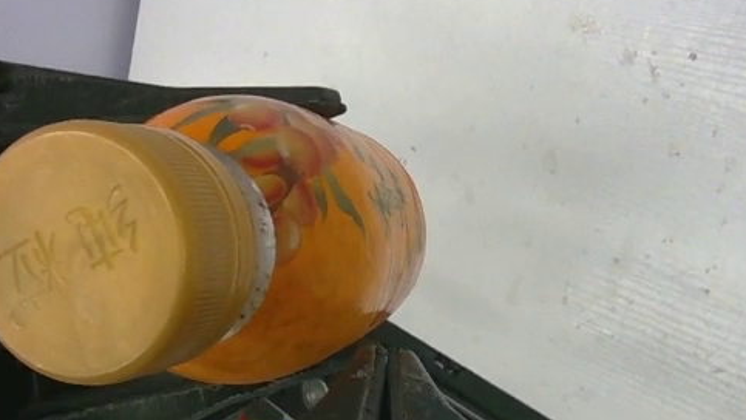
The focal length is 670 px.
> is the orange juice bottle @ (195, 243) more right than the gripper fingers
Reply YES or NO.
NO
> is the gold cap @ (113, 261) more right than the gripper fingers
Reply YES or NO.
NO
